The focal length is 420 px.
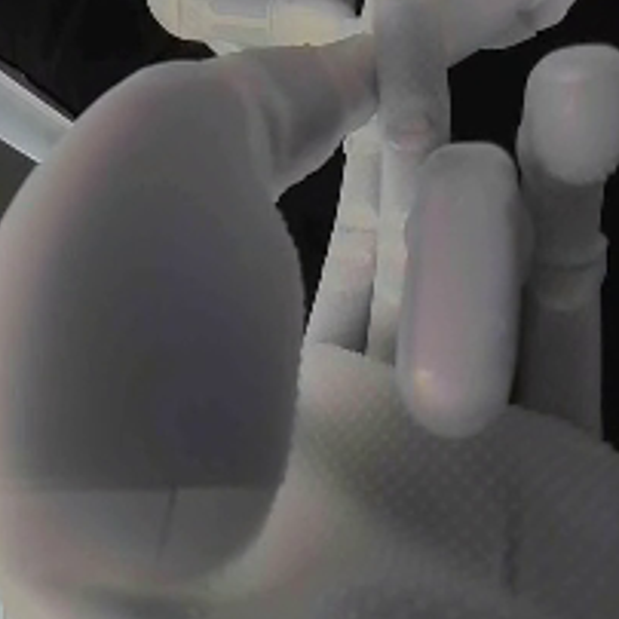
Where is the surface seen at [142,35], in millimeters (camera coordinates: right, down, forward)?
(-617, -774, 1282)

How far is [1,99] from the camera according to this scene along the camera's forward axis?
4.257ft

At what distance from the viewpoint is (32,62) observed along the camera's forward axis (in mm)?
1324

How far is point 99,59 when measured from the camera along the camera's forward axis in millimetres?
1366

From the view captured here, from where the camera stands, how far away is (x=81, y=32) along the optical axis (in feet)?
4.030

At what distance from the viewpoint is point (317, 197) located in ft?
2.781

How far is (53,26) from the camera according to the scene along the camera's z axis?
1.184m

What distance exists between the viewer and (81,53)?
132.2cm

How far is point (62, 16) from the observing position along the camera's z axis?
1151 millimetres

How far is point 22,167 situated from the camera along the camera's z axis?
1.385m
